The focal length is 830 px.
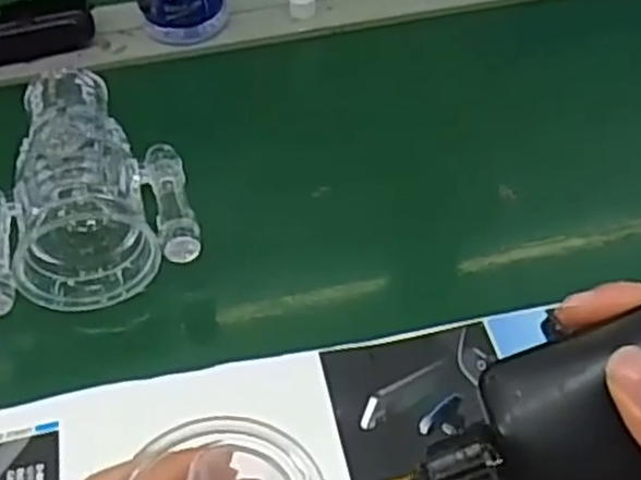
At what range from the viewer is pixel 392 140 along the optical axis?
71.1cm

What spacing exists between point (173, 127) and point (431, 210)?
0.749 ft

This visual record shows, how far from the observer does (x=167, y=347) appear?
0.525 m

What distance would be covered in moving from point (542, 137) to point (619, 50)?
0.303 feet

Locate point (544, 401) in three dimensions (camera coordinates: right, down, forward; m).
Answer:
(0.062, 0.044, 0.232)

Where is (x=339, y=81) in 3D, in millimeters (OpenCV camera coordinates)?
(16, -133, 694)

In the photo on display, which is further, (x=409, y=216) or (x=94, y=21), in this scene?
(x=409, y=216)

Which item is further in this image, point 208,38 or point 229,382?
point 208,38

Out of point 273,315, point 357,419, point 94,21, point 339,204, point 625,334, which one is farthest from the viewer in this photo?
point 339,204

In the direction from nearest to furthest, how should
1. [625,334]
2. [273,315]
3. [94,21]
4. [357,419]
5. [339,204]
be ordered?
[625,334] → [357,419] → [273,315] → [94,21] → [339,204]

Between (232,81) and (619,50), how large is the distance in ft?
1.035

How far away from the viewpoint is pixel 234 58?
66.4 cm

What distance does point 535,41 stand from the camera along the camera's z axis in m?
0.694

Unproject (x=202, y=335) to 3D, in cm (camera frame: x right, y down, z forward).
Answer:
(-7.5, 6.1, 52.9)

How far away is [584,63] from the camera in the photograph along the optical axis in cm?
68.3

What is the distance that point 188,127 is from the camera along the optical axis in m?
0.666

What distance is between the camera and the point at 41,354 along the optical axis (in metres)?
0.502

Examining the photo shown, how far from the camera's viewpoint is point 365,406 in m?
0.435

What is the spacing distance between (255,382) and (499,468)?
0.223 metres

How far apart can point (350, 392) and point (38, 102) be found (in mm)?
289

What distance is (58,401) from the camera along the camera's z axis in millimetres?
436

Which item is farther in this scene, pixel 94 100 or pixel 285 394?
pixel 94 100

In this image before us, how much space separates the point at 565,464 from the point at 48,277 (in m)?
0.329
